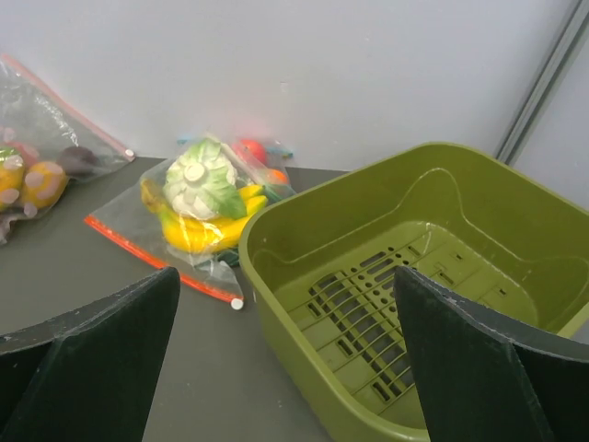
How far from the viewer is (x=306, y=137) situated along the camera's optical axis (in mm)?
695

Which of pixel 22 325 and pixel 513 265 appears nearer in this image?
pixel 22 325

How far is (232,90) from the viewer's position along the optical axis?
637mm

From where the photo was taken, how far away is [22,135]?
0.595m

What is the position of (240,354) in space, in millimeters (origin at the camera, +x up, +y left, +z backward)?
(-164, 67, -451)

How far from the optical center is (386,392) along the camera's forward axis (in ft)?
1.329

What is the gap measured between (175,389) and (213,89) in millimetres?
484

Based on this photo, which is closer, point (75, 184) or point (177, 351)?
point (177, 351)

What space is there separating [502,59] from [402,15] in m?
0.182

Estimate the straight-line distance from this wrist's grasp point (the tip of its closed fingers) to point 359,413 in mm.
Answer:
159

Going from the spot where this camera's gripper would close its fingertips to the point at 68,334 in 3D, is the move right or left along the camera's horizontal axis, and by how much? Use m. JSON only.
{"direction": "left", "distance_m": 0.045}

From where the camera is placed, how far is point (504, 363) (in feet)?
0.237

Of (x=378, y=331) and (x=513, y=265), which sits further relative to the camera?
(x=513, y=265)

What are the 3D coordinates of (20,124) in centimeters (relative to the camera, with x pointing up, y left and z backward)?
(17.2, 47.3, -61.6)

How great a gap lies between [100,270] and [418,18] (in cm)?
60.9

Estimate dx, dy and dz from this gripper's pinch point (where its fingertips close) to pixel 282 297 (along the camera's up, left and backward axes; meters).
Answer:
(-0.080, 0.012, -0.340)

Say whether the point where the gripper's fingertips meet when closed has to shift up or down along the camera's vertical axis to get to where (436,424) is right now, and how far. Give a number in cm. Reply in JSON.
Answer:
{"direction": "down", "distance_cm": 3.9}

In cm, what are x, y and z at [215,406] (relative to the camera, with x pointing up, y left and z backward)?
(-20.7, 8.9, -40.6)

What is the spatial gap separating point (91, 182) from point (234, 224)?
0.330 m

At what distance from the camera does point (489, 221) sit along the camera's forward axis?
52.4 cm

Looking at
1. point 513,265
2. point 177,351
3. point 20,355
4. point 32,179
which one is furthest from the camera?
point 32,179

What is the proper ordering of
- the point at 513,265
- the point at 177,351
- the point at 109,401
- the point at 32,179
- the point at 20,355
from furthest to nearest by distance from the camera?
the point at 32,179 → the point at 513,265 → the point at 177,351 → the point at 109,401 → the point at 20,355

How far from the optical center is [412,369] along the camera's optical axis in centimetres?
12.6

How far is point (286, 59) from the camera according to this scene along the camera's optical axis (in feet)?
1.950

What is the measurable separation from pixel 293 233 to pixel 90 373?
367 millimetres

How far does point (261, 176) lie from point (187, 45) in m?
0.245

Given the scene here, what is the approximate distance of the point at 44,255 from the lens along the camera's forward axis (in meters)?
0.546
